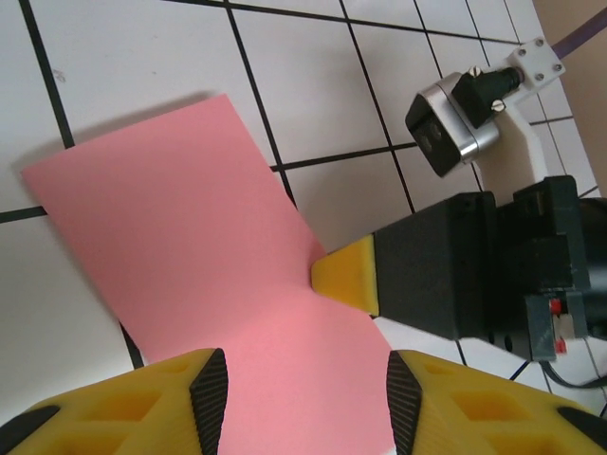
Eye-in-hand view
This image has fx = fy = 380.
The lateral move that lines the hand up with the sheet located at [191, 238] is 5.3 centimeters to the left.
The forward distance from the fingertips along the approach axis to the sheet located at [191, 238] is 8.5 centimeters.
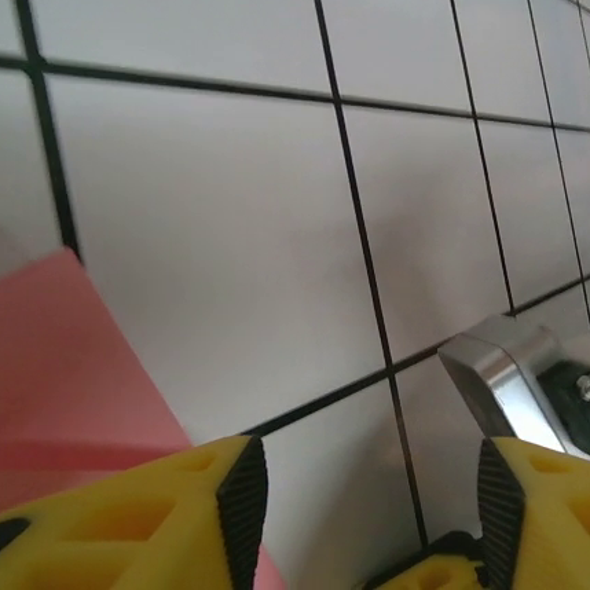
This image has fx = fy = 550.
The lateral move that lines the hand up with the plane is 7.3 centimeters to the left.
The forward distance from the fingertips along the approach axis to the plane is 2.2 centimeters.
